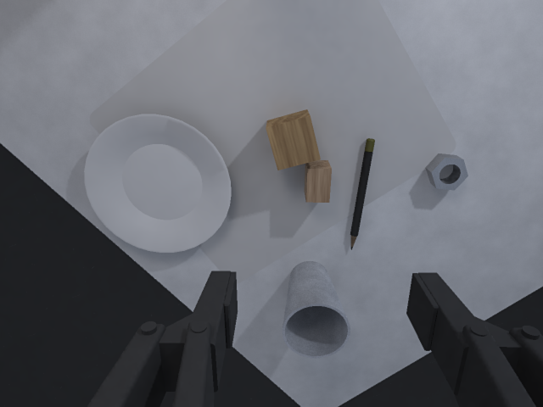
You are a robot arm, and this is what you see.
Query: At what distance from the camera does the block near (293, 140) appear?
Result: Maybe 41 centimeters.
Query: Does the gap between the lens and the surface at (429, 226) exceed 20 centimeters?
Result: Yes
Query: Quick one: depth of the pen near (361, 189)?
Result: I'd say 47 centimeters.
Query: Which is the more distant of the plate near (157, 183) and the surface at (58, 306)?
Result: Farther: the surface at (58, 306)
